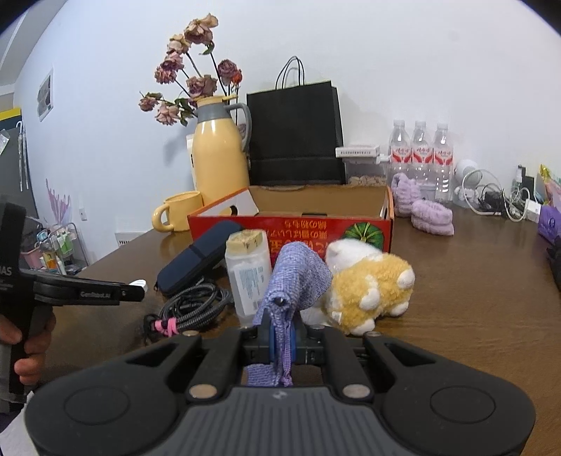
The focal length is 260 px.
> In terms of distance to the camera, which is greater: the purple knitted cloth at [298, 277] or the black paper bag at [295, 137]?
black paper bag
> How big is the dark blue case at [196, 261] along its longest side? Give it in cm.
14.0
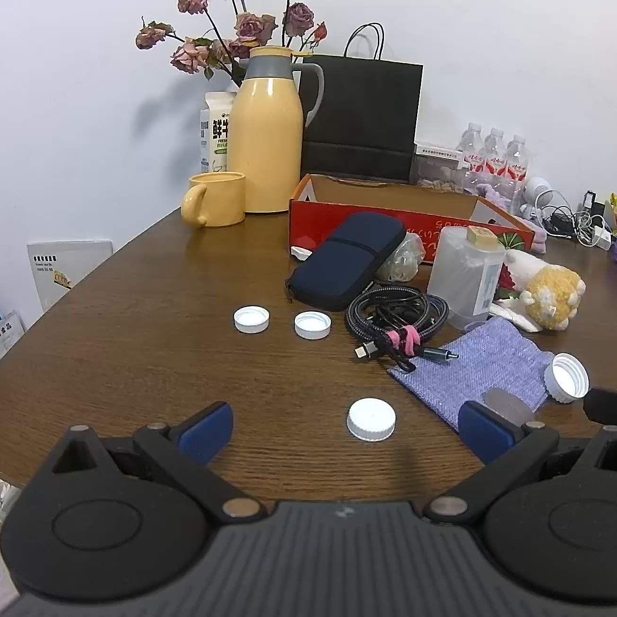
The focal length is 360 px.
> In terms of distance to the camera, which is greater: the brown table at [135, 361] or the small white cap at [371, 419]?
brown table
